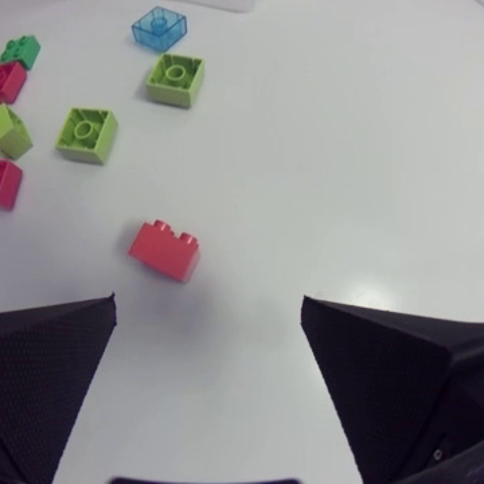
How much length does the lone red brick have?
1.3 inches

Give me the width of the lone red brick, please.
0.9 inches

